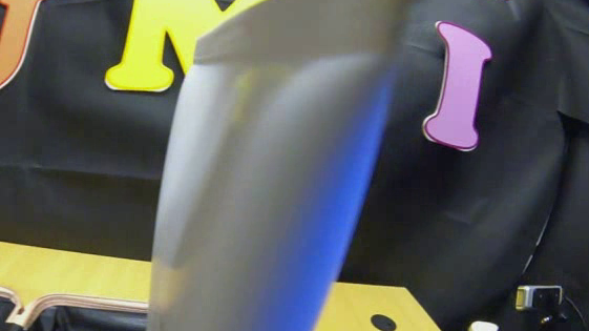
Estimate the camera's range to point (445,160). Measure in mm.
~640 mm
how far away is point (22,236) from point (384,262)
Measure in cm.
~72.9 cm
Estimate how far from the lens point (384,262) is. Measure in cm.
~65.3 cm
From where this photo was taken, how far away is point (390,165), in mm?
~609 mm
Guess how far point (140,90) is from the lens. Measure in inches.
~19.1 in
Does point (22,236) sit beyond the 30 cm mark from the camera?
yep
